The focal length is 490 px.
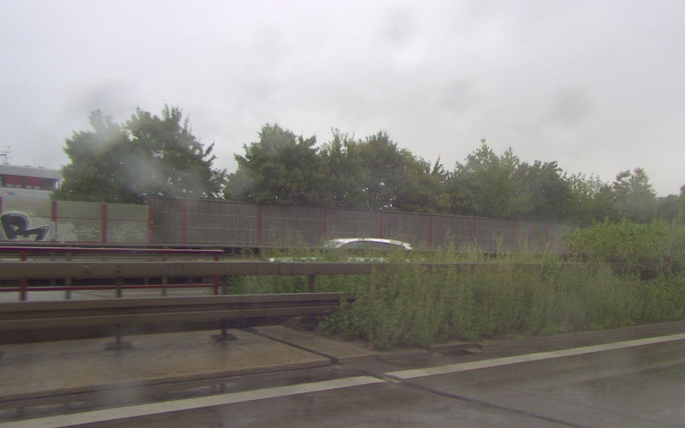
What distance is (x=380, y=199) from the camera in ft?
107

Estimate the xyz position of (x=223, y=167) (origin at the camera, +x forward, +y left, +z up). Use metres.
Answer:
(30.39, 7.14, 2.70)

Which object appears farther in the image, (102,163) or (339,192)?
(339,192)

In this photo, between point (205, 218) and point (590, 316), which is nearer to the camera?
point (590, 316)

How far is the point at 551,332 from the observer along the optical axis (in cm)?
812

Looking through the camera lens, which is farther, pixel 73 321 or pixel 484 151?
pixel 484 151

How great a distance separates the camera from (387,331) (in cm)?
682

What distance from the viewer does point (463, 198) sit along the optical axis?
119 ft

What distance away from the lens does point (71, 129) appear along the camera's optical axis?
2602 centimetres

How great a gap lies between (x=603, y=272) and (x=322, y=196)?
20.6 m

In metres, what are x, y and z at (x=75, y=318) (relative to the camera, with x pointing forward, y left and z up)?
(5.81, 3.08, -1.17)

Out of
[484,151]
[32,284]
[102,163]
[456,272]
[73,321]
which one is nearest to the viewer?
[73,321]

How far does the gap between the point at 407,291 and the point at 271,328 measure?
7.13 ft

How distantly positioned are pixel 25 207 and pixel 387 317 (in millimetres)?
21928

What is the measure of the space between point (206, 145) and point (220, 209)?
4335 millimetres

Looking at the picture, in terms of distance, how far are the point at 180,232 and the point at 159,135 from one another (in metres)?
5.27

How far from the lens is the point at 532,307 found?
8.20 metres

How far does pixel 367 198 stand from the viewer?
3279 centimetres

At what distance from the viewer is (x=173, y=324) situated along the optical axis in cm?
720

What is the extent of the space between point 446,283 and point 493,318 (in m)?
1.01

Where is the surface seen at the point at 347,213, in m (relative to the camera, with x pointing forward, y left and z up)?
(30.75, -0.38, 0.00)

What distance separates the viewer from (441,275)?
824cm

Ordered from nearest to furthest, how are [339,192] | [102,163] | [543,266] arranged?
[543,266] < [102,163] < [339,192]
